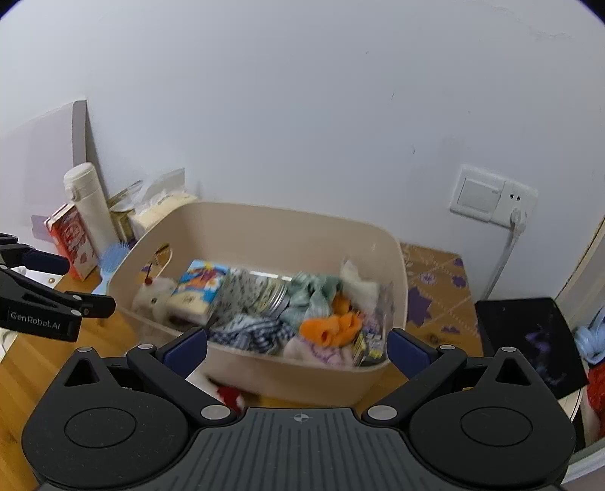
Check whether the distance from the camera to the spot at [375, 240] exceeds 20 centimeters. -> yes
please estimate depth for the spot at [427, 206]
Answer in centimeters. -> It's about 46.9 centimeters away.
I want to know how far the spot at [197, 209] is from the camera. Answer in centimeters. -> Maybe 35.8 centimeters.
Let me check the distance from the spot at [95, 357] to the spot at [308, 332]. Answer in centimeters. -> My estimate is 20.6 centimeters.
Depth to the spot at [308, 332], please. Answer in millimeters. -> Looks like 258 millimeters.
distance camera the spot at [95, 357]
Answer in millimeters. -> Somewhere near 67 millimeters.
